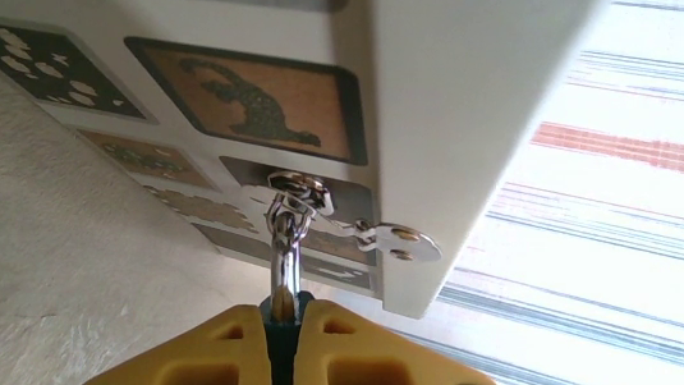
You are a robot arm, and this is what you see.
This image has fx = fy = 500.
### is it lined up with the silver shackle at column 281, row 257 within 3.2 cm or not
Yes.

### distance camera the silver shackle at column 281, row 257
[cm] A rough figure will do.
9 cm.

